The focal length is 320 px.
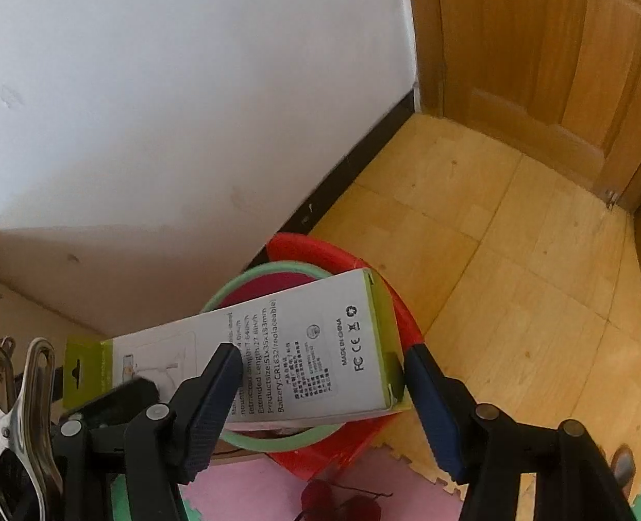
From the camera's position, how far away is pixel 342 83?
0.822 meters

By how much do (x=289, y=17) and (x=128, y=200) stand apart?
0.533 metres

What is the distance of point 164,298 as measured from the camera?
2.328ft

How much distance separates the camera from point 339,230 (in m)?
1.024

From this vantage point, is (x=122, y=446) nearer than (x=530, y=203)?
Yes

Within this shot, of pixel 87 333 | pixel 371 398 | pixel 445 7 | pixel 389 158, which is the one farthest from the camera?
pixel 389 158

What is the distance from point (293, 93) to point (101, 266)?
597 mm

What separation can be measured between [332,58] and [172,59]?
18.09 inches

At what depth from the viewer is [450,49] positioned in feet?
2.860

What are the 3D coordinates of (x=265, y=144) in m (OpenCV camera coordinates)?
(-0.134, -0.284, 0.735)

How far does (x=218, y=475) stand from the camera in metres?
0.705

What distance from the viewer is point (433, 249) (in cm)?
91.3

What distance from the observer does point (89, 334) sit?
523 millimetres

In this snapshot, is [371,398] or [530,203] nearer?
[371,398]

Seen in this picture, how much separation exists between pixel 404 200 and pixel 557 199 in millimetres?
577

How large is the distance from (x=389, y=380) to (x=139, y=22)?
23.79 inches

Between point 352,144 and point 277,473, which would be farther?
point 352,144

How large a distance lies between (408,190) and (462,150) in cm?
30.1

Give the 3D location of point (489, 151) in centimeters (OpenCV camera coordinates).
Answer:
(64.6, -42.1, 104.1)

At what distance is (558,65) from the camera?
611mm

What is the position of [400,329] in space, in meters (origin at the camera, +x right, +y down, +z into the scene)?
(0.097, 0.083, 0.371)

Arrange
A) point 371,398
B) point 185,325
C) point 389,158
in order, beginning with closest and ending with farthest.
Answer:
point 371,398, point 185,325, point 389,158

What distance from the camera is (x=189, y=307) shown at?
793 millimetres
